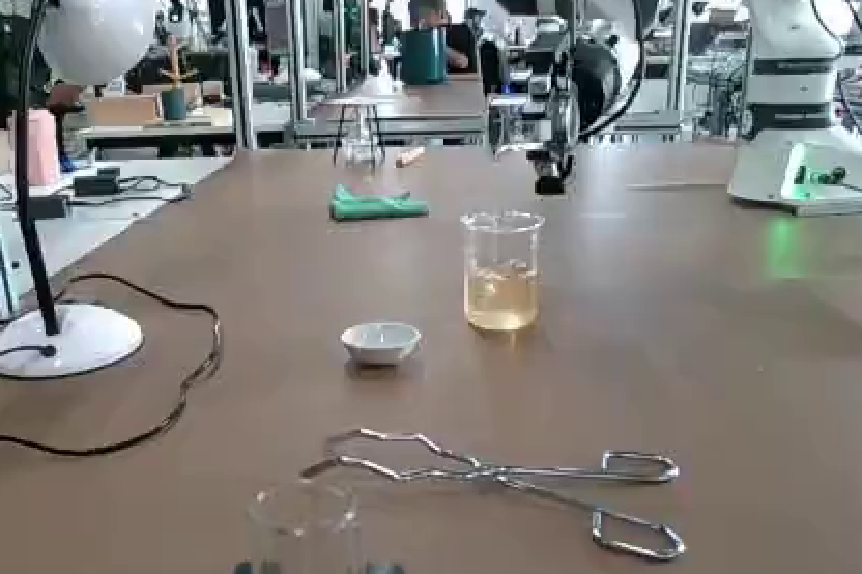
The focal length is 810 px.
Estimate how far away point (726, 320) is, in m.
0.753
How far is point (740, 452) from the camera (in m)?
0.523
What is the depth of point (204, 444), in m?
0.566
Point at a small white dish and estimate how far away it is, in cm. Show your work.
Location: (371, 342)
Edge pixels: (342, 343), (419, 343)
Size in the image = 419 − 342 = 77 px
Actual size ≈ 6.4 cm
Depth = focal length × actual size / size in the image = 810 × 6.4 / 77 = 67.3 cm
